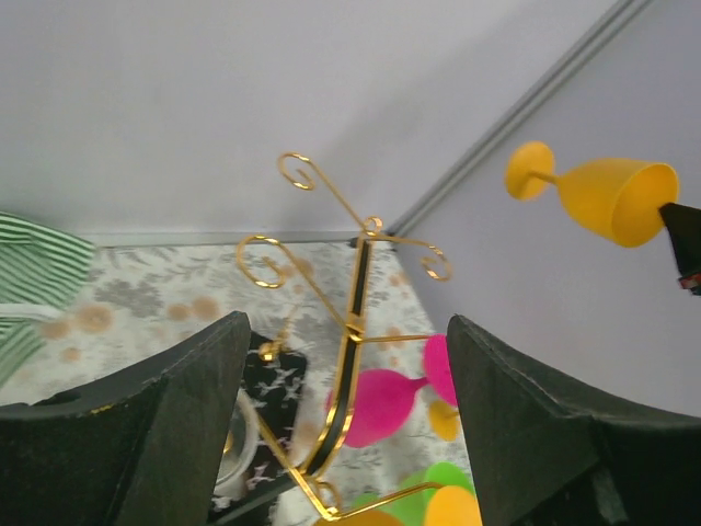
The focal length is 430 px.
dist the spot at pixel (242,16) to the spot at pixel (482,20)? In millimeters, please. Around 334mm
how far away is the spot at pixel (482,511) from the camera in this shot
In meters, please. Around 0.110m
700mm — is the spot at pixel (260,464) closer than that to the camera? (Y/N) Y
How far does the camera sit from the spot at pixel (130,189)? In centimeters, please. Around 57.0cm
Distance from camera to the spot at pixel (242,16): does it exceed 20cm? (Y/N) Y
